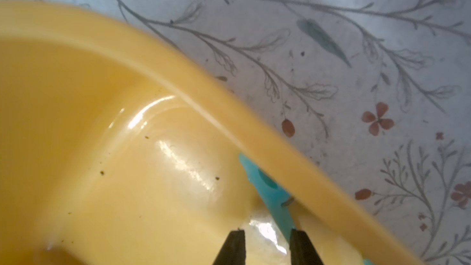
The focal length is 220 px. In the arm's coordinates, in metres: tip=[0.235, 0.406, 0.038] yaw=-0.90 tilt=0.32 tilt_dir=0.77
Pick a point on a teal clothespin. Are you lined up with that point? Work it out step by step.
Teal clothespin: pixel (269, 188)
Going straight down, the gripper lands at: (268, 225)
Gap right in the image ≈ 0.001 m
Gap up in the image ≈ 0.025 m
Image right, in the arm's axes = (cos(yaw), sin(yaw)) = (cos(-0.90), sin(-0.90)) = (0.622, -0.783)
Image up, in the arm's axes = (-sin(yaw), cos(yaw)) = (0.783, 0.622)
Move = gap right × image right + gap up × image up = 0.001 × (0.622, -0.783) + 0.025 × (0.783, 0.622) = (0.020, 0.015) m
New position = tip + move = (0.235, 0.406) + (0.020, 0.015) = (0.255, 0.421) m
Length of the move = √(0.020² + 0.015²) = 0.025 m
Lined up (within 0.02 m)? 0.025 ≥ 0.02, so no
